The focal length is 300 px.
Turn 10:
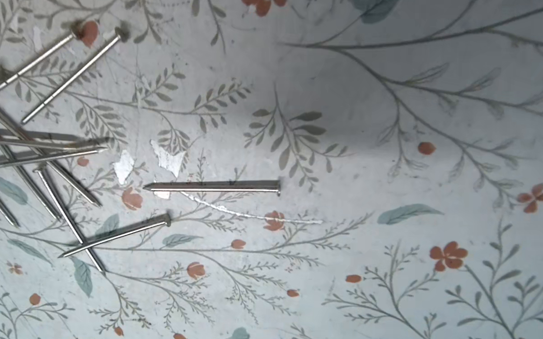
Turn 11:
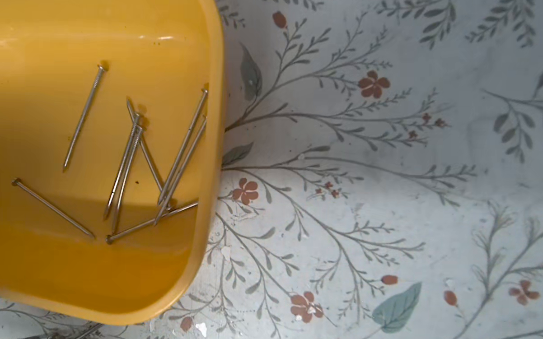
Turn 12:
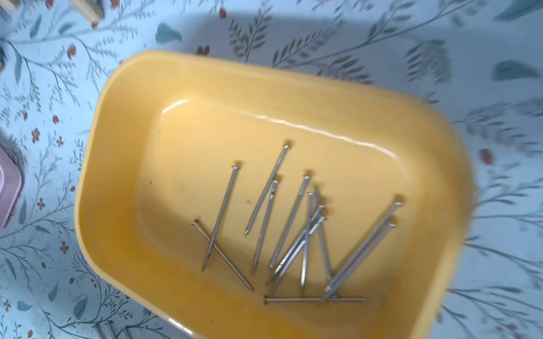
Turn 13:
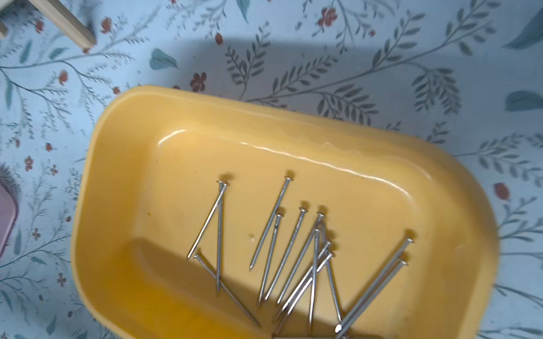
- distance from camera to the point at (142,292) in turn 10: 18.4 centimeters.
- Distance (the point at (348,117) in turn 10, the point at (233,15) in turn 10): 7.0 centimeters.
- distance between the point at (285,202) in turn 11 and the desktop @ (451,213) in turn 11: 8.9 centimeters.
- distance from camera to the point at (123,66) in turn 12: 21.3 centimeters.
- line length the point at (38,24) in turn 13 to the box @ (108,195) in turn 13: 24.7 centimeters.
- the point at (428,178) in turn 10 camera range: 17.4 centimeters.
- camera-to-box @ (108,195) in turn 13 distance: 22.8 centimeters.
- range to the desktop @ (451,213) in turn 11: 18.6 centimeters.
